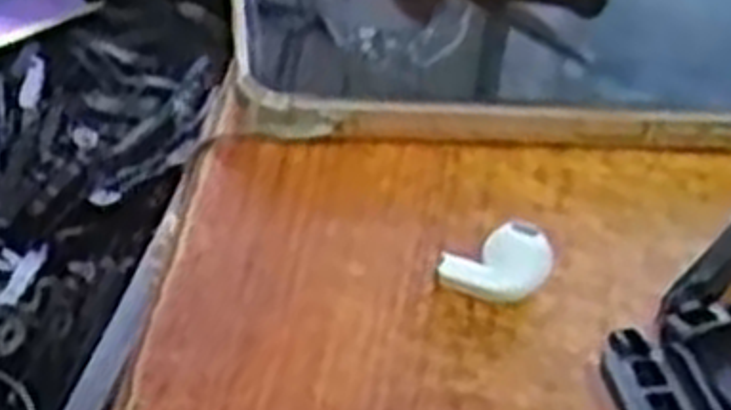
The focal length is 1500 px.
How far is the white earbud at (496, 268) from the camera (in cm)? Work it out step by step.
Opposite edges: (441, 286), (545, 234)
Real size ≈ 2.6 cm
Size in pixels = √((545 - 441)² + (286 - 234)²) = 116 px
Depth = focal length × real size / size in pixels = 1500 × 2.6 / 116 = 33.6 cm
